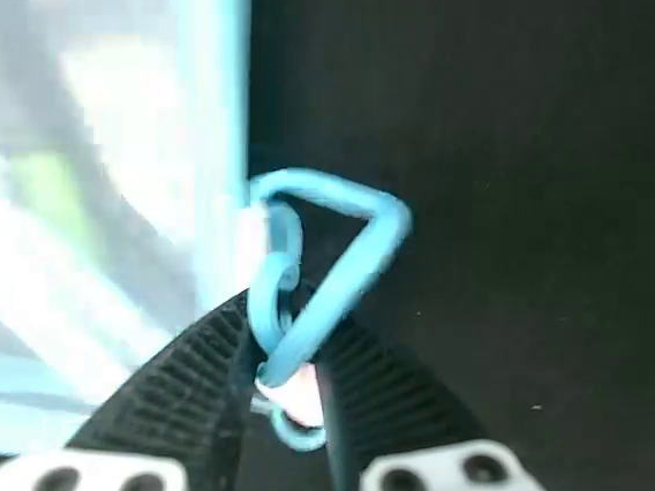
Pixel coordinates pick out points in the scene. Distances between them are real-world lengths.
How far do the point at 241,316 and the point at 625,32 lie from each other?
0.14 m

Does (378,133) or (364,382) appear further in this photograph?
(378,133)

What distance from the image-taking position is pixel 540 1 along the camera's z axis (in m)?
0.16

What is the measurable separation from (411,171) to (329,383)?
92 millimetres

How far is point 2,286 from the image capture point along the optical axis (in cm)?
18.5

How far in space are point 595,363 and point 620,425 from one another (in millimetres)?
33

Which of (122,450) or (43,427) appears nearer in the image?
(122,450)

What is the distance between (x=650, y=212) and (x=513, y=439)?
0.10m

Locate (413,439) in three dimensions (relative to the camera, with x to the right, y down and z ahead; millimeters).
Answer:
(14, 32, 88)

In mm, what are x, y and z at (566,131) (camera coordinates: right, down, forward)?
(78, -37, 173)

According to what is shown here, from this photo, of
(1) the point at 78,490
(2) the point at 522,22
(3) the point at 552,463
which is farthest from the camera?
(3) the point at 552,463

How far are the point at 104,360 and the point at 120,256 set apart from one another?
0.04 m

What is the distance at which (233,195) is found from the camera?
0.570 feet

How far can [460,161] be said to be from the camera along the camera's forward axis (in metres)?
0.18

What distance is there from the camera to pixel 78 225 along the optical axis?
17.8 centimetres

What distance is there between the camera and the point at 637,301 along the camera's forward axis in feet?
0.64

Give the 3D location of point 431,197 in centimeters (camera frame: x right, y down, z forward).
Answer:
(3.6, -1.6, 18.0)

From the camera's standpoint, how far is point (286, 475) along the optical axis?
0.22 m

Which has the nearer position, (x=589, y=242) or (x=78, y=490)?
(x=78, y=490)

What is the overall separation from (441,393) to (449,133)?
3.94 inches

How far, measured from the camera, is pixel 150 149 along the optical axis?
0.17 metres

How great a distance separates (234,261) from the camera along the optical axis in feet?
0.60

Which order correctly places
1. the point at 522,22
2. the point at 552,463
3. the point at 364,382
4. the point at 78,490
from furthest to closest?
the point at 552,463 → the point at 522,22 → the point at 364,382 → the point at 78,490
